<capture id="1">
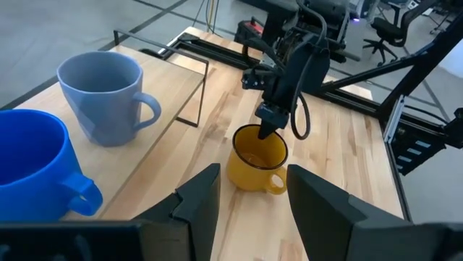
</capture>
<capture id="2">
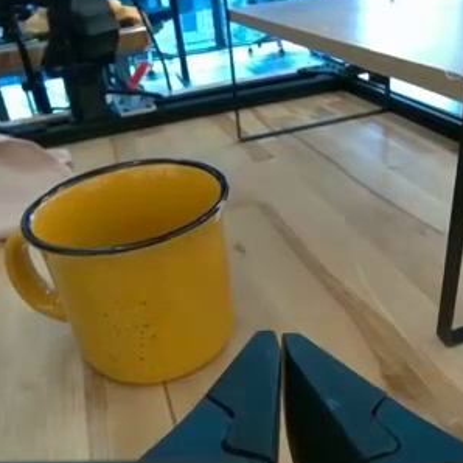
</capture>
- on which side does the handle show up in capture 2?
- Left
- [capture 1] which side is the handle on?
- Left
